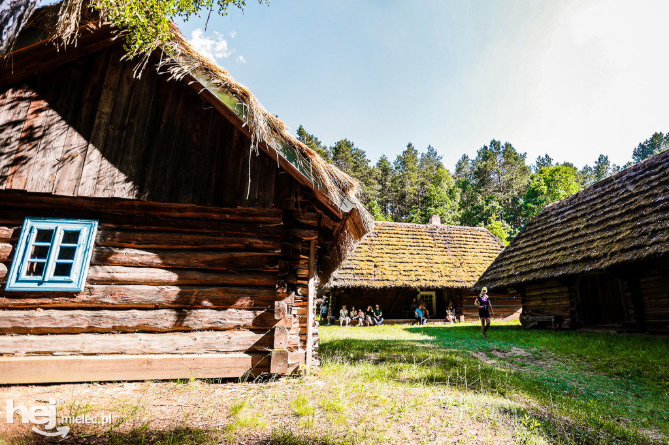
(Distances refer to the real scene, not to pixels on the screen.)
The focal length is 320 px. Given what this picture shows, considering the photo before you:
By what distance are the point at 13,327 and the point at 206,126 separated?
3.85m

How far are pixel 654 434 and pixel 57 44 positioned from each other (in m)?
9.08

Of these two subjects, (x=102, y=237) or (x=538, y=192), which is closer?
(x=102, y=237)

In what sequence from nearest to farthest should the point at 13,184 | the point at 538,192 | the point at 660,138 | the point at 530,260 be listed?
the point at 13,184 → the point at 530,260 → the point at 538,192 → the point at 660,138

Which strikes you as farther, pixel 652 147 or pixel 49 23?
pixel 652 147

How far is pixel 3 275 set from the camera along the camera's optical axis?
4438 mm

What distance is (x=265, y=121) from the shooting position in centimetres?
469

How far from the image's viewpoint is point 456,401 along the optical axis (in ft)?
13.2

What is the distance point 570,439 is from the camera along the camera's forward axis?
3.22m

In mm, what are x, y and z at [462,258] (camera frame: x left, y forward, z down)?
(-8030, 20156, 2238)

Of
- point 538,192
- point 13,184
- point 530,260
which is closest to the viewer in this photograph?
point 13,184

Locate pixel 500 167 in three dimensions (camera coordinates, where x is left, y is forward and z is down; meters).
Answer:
(-27.05, 52.16, -8.98)

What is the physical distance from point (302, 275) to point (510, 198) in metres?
51.4

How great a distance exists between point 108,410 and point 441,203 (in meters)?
42.2

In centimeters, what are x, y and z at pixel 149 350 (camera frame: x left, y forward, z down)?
(258, 448, 179)

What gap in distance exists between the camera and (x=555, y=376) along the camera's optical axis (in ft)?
18.9

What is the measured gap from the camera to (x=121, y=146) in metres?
4.93

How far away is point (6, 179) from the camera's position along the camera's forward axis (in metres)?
4.50

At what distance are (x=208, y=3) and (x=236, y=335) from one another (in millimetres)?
5774

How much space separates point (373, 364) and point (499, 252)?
61.8 feet

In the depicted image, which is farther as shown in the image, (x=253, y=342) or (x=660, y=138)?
(x=660, y=138)

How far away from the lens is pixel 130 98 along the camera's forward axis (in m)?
5.21

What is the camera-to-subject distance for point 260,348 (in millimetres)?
4758
